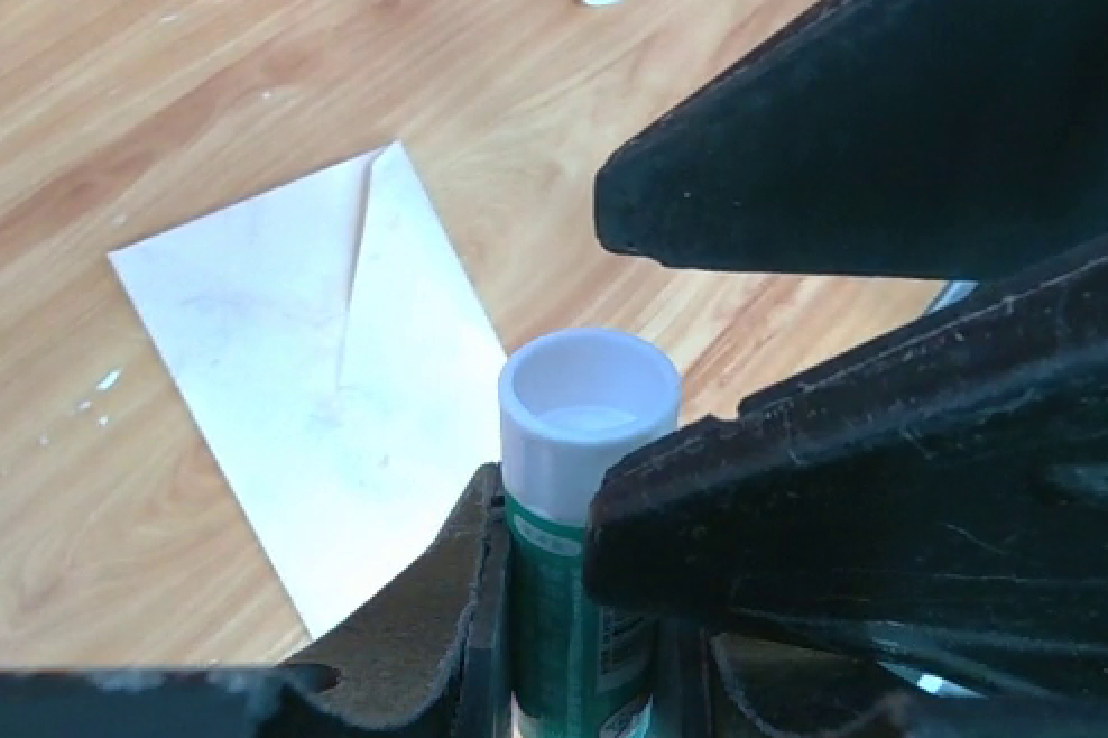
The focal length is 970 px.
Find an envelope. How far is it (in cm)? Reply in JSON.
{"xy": [315, 319], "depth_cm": 34.9}
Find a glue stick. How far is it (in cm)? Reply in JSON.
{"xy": [586, 384], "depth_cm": 10.4}
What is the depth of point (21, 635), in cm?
30.1
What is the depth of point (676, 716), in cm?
9.0
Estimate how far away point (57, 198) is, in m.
0.317
